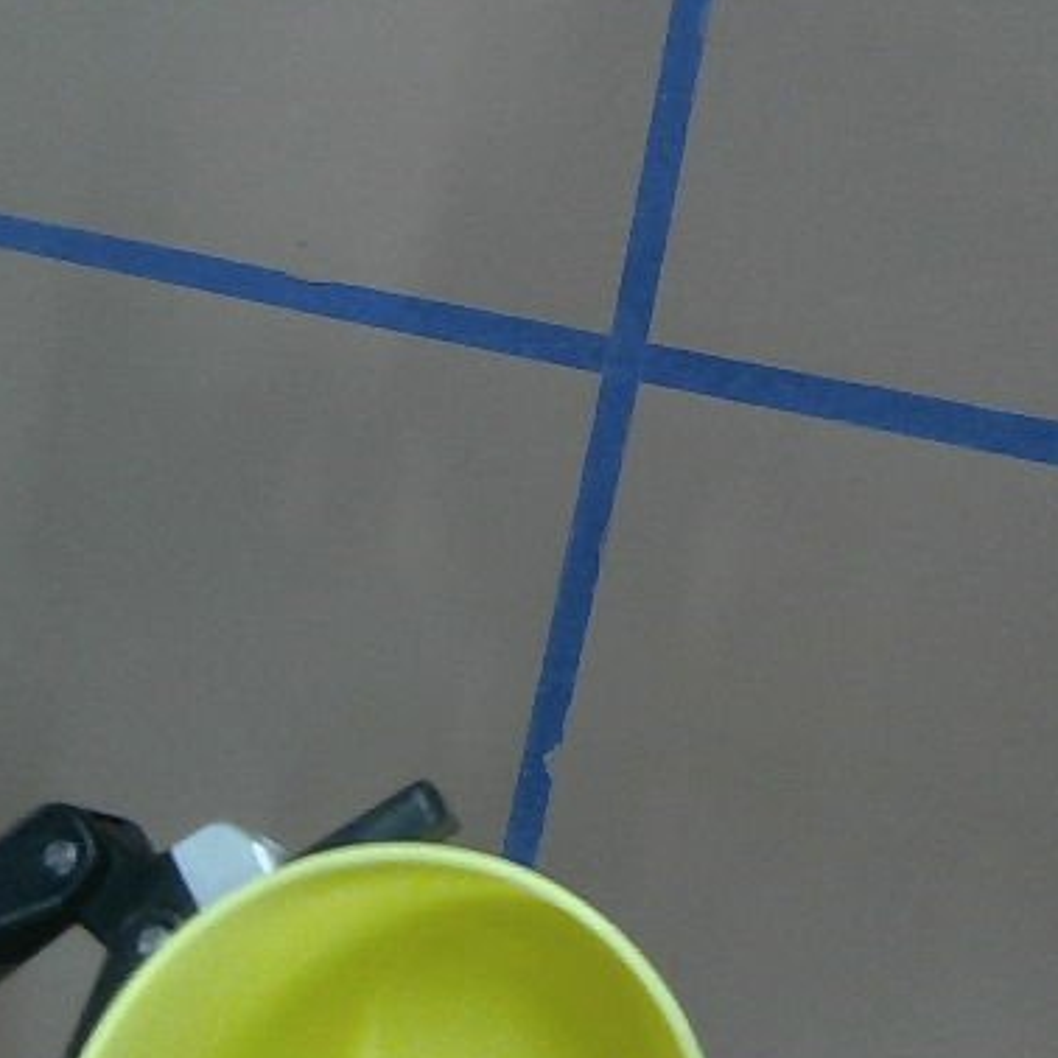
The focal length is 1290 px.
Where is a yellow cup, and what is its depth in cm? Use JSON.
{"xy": [379, 989], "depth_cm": 19.5}
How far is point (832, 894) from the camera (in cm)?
33.8
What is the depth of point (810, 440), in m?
0.34
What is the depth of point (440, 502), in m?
0.38
